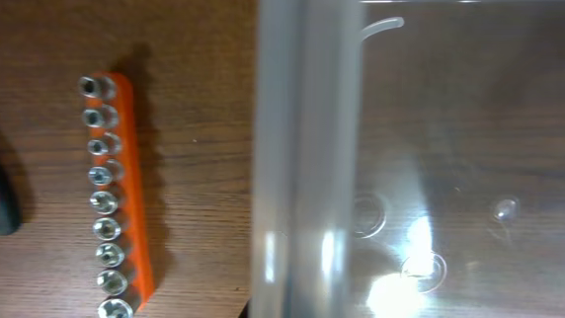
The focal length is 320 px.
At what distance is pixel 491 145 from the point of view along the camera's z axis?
148 mm

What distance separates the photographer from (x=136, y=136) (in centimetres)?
16.2

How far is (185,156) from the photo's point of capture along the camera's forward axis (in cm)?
16.2

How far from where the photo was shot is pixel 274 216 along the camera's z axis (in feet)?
0.515

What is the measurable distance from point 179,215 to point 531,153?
177 millimetres

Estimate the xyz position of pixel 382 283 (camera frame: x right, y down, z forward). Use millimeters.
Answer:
(52, 65, 163)

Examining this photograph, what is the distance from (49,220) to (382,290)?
181 mm

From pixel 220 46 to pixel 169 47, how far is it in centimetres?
2.4

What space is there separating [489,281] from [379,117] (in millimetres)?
106

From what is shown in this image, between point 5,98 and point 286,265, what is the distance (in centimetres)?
16.3

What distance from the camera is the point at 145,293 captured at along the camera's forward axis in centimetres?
16.9

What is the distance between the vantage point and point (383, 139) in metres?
0.147

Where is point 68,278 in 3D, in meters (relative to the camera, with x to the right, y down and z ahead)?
(-0.119, 0.067, 0.180)

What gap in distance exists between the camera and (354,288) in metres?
0.163

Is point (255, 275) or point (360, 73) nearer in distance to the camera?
point (360, 73)

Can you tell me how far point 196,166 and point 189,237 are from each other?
0.039 metres

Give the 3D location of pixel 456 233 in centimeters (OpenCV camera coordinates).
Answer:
(8.6, 3.7, 15.4)

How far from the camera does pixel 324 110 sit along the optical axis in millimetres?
145

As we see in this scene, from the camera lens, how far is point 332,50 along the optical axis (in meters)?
0.140
